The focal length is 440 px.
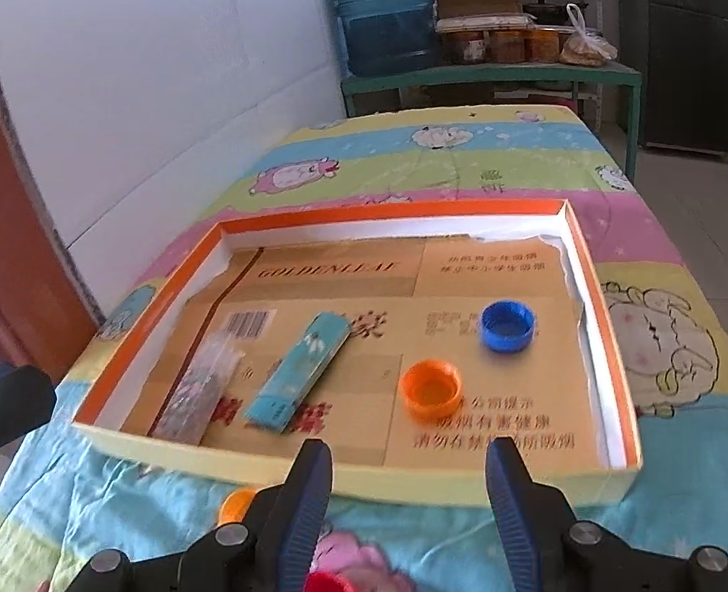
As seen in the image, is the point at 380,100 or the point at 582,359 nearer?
the point at 582,359

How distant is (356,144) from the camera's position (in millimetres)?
605

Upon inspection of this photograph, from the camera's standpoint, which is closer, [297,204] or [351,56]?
[297,204]

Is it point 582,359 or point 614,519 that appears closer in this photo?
point 614,519

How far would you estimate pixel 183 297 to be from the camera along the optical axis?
1.089 feet

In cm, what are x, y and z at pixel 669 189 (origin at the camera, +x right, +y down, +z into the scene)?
(120.8, -46.2, 141.8)

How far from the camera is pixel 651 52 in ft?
4.791

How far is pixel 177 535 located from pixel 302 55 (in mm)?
921

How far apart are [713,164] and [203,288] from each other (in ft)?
7.556

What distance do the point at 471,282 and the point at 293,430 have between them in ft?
0.489

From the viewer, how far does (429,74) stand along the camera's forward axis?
104.4 cm

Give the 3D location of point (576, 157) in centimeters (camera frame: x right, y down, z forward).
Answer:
(24.5, -16.9, 45.6)

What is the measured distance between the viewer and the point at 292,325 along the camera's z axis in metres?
0.284

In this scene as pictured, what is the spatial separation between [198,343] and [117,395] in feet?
0.226

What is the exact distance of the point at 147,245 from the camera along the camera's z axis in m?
0.439

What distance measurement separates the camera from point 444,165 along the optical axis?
18.86 inches

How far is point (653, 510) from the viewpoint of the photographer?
0.143 m

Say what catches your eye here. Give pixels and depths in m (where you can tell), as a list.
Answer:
- teal lighter [297,371]: 0.238 m
- cartoon-print cloth [667,352]: 0.210 m
- blue cap [508,324]: 0.243 m
- clear lighter [199,387]
- orange cap [431,387]: 0.221 m
- orange-rimmed shallow box [624,430]: 0.156 m
